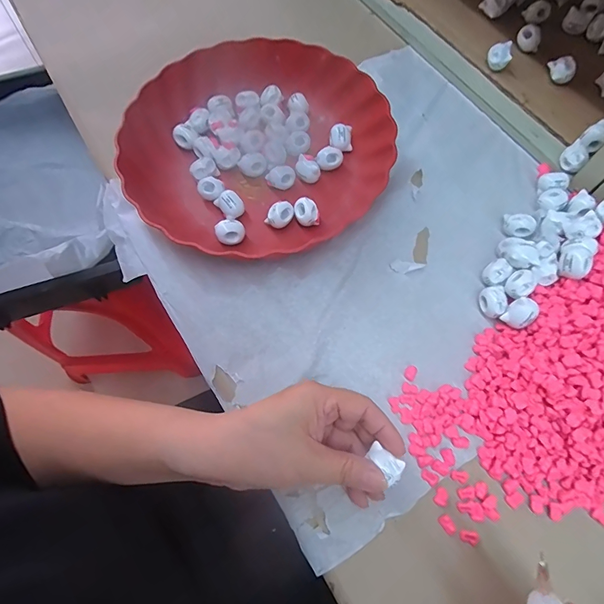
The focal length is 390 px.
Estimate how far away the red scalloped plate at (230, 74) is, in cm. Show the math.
Edge pixels: (116, 151), (397, 151)
Actual size ≈ 26.1 cm
Size in the image = 397 - 116 = 281 px
Depth = focal length * actual size / size in the image = 390 * 26.1 / 281 = 36.2 cm
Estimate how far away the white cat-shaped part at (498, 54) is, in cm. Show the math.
Edge pixels: (499, 42), (499, 72)
Actual size ≈ 3.1 cm
Size in the image = 72 - 42 = 30 px
Depth = focal length * actual size / size in the image = 390 * 3.1 / 30 = 40.3 cm
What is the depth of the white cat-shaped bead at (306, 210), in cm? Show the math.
Edge pixels: (306, 196), (306, 227)
Actual size ≈ 2.8 cm
Size in the image = 227 - 196 = 31 px
Depth = focal length * actual size / size in the image = 390 * 2.8 / 31 = 35.2 cm
